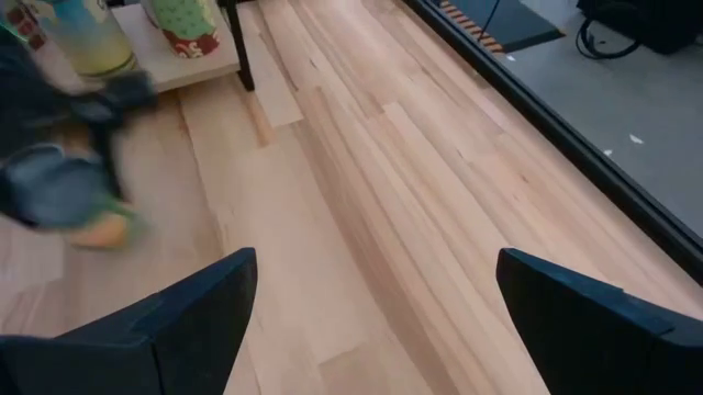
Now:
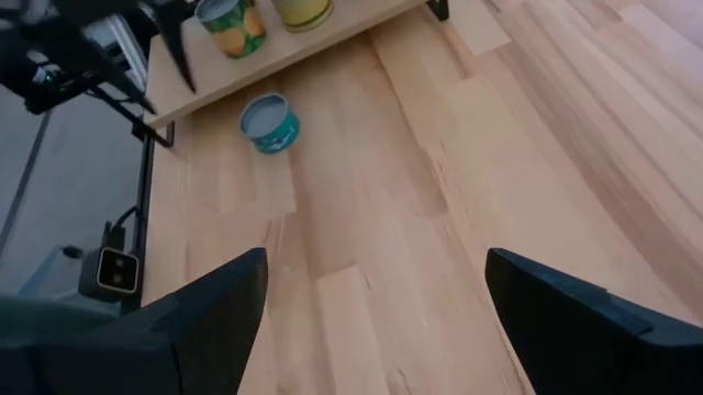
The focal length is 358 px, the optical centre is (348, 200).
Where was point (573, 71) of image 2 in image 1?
[347, 150]
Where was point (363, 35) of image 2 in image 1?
[171, 95]
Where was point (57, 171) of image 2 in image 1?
out of view
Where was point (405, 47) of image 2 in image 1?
[211, 112]
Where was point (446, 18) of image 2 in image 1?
[252, 89]
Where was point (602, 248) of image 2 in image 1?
[352, 305]
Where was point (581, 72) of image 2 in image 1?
[353, 152]
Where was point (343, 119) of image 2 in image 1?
[135, 177]
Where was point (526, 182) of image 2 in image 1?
[300, 246]
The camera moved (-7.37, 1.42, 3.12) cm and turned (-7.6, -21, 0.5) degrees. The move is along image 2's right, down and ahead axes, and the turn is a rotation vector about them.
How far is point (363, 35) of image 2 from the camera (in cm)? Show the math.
Same point in image 1: (171, 95)
Lens distortion: small
Corrected for the turn = (171, 95) rotated by (7.6, 21, -0.5) degrees = (310, 56)
Parallax in x = 310 − 363 = -53 px
Pixels from centre = 310 − 348 = -38 px
Depth = (focal length × move right − pixels from centre × move ahead) / parallax = (358 × (-7.37) − (-38) × 3.12) / (-53) = (-2638.46 − (-118.56)) / (-53) = -2519.9 / (-53) = 47.5 cm
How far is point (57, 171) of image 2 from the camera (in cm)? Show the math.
Same point in image 1: out of view, so can't triangulate
Estimated depth ≈ 208.3 cm
